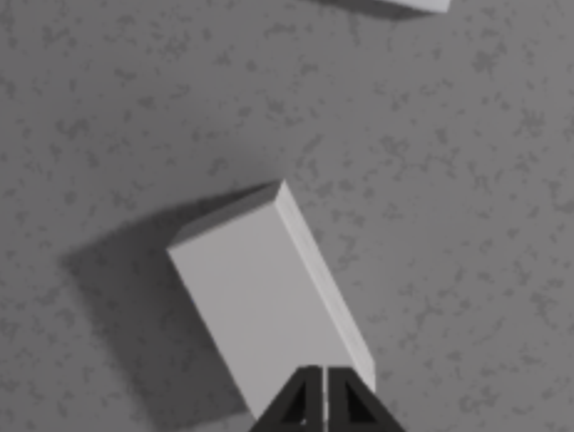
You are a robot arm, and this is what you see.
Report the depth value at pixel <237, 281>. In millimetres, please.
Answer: 245
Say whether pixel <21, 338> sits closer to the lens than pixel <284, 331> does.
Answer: Nope.
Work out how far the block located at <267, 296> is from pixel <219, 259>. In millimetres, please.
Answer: 18
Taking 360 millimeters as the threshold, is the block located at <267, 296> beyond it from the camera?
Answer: Nope.
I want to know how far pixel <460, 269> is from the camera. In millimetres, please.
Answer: 267
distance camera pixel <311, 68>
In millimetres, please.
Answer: 254
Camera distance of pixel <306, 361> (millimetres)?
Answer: 249
